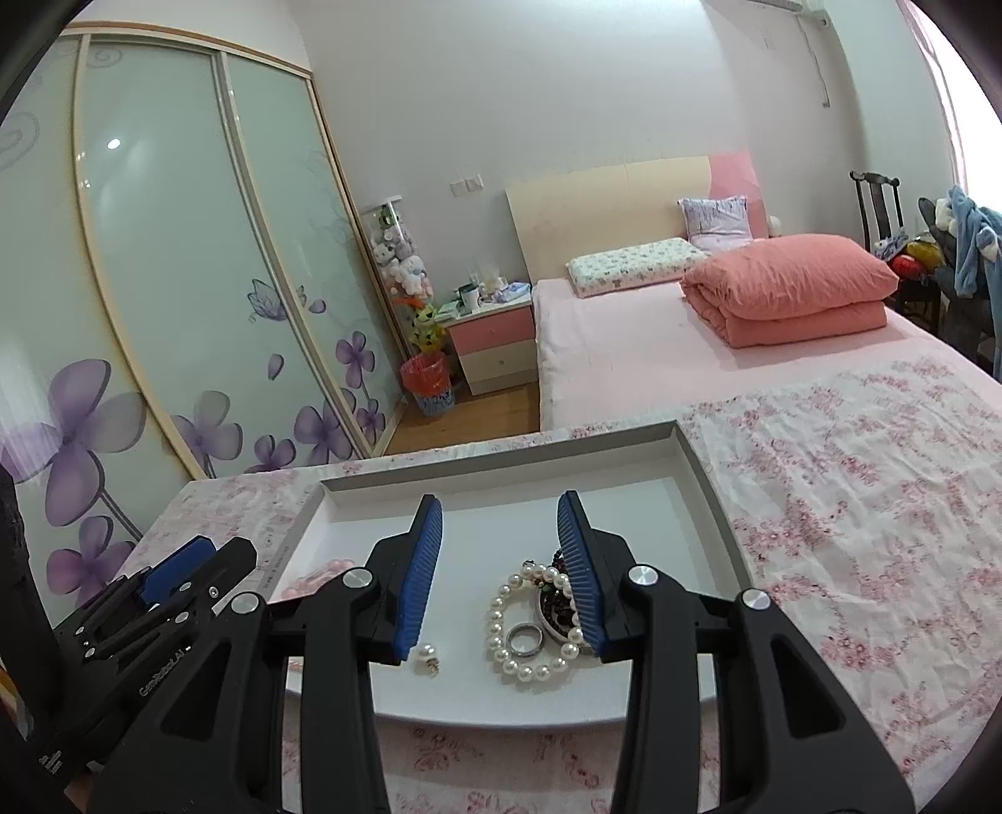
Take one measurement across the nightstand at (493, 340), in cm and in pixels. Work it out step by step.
Actual size ≈ 48.1 cm
Opposite edges: (484, 303), (506, 388)
Size in pixels = sqrt((506 - 484)^2 + (388 - 303)^2) = 88 px
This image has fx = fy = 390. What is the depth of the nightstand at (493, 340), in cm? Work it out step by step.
Distance from the camera = focal length * actual size / size in pixels = 390 * 48.1 / 88 = 213.2 cm
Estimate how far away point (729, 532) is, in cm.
18.5
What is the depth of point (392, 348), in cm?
230.5
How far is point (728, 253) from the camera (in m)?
1.082
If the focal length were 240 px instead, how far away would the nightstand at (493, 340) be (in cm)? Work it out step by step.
Distance from the camera = focal length * actual size / size in pixels = 240 * 48.1 / 88 = 131.2 cm
